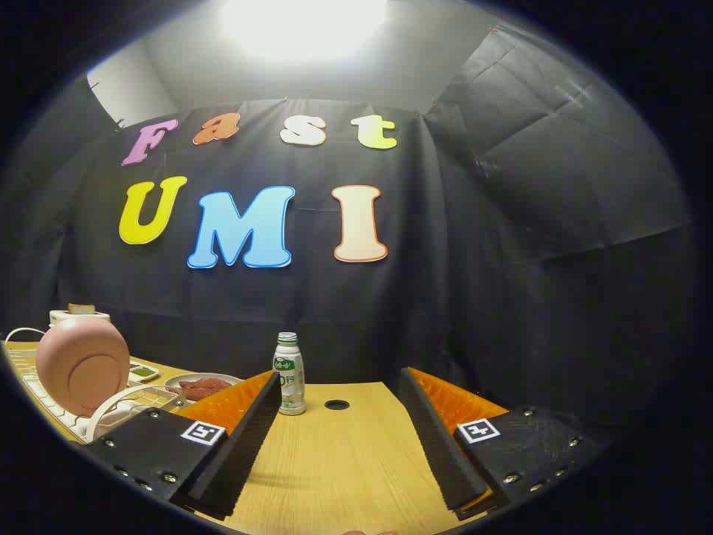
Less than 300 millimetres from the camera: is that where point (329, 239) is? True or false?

false

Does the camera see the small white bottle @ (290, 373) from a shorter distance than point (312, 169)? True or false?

true

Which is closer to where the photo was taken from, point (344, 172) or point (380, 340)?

point (380, 340)

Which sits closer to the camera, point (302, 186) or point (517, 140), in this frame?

point (517, 140)

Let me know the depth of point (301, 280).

685 millimetres

